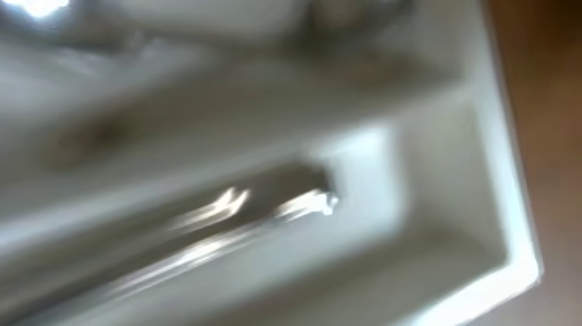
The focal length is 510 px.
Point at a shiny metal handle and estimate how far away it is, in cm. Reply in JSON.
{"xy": [124, 257], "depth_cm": 23.2}
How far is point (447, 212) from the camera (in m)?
0.303
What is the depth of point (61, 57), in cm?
20.9
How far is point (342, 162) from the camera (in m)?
0.280
